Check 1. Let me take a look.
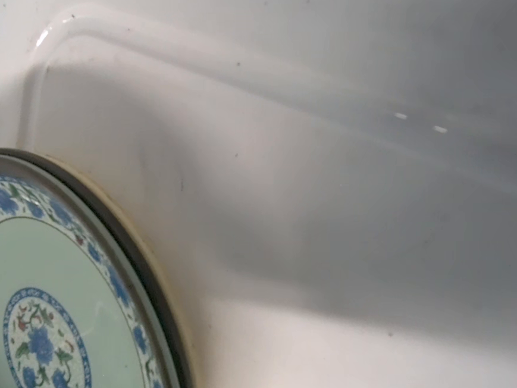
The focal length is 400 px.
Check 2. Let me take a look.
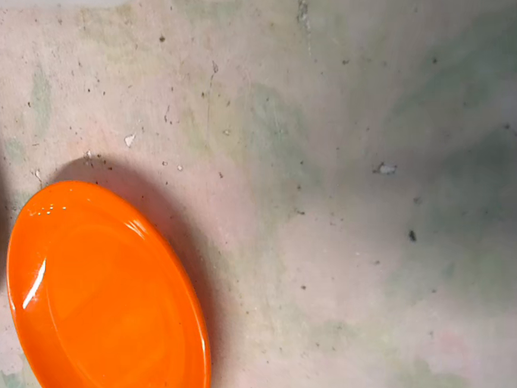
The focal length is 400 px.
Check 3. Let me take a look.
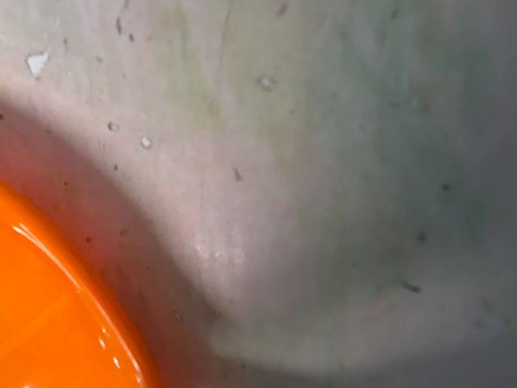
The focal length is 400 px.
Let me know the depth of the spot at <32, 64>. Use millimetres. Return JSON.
{"answer_mm": 87}
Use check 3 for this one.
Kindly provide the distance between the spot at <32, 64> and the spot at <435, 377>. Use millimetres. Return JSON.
{"answer_mm": 104}
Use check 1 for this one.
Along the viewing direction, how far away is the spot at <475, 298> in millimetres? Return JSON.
{"answer_mm": 100}
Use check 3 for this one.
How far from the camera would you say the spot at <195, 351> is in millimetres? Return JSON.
{"answer_mm": 98}
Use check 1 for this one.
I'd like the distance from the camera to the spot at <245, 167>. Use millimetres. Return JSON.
{"answer_mm": 114}
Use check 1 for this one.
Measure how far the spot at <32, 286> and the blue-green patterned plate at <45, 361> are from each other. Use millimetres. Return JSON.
{"answer_mm": 28}
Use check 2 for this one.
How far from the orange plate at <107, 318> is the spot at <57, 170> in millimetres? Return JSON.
{"answer_mm": 86}
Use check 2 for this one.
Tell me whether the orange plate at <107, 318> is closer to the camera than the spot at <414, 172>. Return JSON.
{"answer": false}
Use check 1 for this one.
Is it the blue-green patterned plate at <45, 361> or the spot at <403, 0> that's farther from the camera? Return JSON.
{"answer": "blue-green patterned plate at <45, 361>"}
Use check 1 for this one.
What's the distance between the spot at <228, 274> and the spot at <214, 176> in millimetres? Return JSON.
{"answer_mm": 28}
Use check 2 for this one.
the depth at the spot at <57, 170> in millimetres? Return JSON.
{"answer_mm": 216}
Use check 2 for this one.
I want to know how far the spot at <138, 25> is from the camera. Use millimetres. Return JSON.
{"answer_mm": 180}
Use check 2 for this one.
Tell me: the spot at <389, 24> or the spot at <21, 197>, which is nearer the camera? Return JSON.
{"answer": "spot at <389, 24>"}
